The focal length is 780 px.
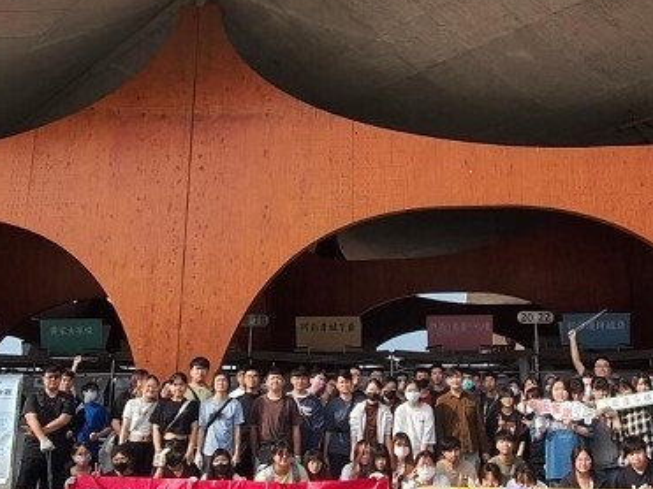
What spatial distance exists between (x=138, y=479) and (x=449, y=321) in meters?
10.6

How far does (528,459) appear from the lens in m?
7.69

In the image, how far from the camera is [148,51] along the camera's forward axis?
13545 mm

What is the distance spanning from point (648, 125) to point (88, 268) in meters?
9.41

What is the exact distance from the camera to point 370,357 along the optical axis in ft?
49.9

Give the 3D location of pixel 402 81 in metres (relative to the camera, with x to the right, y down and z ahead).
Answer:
(1.28, -2.71, 12.94)

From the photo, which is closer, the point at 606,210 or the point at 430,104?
the point at 606,210

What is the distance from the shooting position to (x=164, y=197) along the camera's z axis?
1086cm

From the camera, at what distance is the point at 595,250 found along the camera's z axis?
1699 centimetres

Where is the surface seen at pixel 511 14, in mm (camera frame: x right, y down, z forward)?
(2535, -3137, 10521)

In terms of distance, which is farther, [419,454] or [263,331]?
[263,331]

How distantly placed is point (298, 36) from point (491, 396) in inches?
270

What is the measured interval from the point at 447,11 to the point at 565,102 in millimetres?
3143

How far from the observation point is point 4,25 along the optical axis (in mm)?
10636

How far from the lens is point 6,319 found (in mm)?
18072

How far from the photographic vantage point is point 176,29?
38.3ft

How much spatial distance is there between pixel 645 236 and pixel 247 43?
23.8 ft

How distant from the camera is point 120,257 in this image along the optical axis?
35.2 feet

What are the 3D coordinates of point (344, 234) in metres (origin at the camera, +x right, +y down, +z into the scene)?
(0.44, -0.22, 18.28)

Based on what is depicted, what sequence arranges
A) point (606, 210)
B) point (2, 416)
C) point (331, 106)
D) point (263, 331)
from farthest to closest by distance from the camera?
point (263, 331) > point (331, 106) > point (606, 210) > point (2, 416)

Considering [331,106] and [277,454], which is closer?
[277,454]

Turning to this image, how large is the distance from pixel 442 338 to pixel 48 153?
8.85 m

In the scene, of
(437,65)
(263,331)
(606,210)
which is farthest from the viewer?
(263,331)
